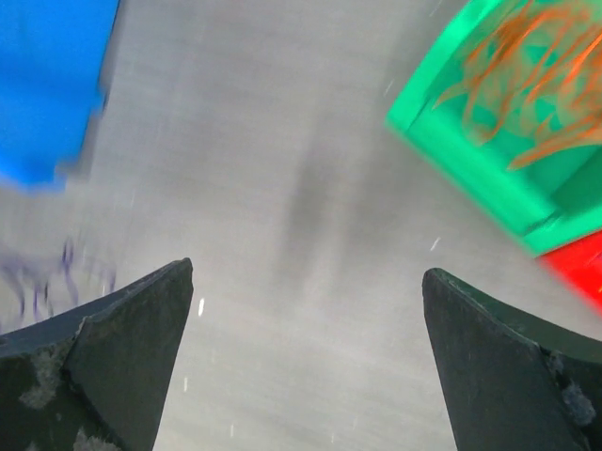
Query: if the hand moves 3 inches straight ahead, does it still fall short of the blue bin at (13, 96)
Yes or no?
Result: Yes.
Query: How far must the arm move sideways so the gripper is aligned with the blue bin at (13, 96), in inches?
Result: 6.7 left
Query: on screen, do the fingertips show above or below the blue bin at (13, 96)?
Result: Below.
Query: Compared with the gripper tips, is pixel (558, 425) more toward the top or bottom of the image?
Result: Bottom.
